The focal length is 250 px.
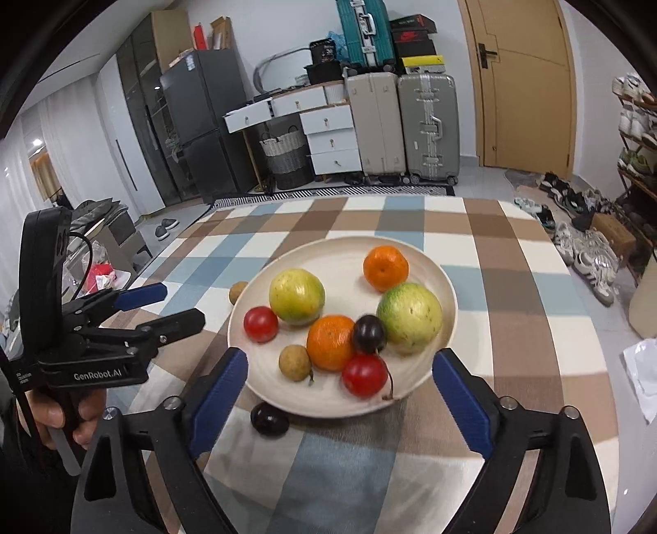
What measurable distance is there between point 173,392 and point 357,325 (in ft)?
0.636

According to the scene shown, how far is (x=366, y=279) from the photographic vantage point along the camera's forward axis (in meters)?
0.237

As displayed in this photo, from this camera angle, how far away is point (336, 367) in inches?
6.68

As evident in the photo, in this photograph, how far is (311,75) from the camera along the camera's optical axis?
3.968 feet

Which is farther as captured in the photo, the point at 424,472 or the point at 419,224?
the point at 419,224

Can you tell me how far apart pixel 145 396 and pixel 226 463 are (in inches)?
5.22

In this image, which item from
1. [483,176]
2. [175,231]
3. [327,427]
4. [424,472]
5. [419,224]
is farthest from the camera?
[175,231]

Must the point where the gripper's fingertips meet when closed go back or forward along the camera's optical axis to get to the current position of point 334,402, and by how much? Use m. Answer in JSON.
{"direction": "forward", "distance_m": 0.035}

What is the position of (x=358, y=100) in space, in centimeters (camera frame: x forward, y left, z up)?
(123.3, -10.9, 112.4)

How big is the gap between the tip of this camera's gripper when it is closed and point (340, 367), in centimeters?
4.6

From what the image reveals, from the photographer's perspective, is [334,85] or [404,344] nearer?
[404,344]

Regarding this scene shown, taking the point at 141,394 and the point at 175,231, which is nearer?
the point at 141,394

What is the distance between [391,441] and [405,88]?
1603mm

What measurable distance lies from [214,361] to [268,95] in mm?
1889

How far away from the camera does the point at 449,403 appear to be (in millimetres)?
89

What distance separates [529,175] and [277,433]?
230.6cm

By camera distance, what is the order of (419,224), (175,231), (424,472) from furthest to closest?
(175,231)
(419,224)
(424,472)

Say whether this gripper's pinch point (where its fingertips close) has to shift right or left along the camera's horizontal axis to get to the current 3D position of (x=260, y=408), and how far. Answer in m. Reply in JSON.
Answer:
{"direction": "left", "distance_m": 0.054}

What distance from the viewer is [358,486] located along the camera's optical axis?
0.119m

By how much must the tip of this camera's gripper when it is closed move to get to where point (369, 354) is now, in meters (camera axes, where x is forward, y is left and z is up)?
(0.030, -0.018, -0.009)

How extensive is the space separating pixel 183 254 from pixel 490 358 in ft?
1.601

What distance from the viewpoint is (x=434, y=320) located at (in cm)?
15.8

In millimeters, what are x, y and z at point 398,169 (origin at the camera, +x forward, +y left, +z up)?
(1519, -388, 760)

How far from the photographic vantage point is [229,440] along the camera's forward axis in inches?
6.01

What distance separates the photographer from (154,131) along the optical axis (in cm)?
169.0

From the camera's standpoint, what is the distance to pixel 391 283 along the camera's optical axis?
0.223 meters

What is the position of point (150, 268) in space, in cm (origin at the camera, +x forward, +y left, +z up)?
(40.5, 38.5, 3.3)
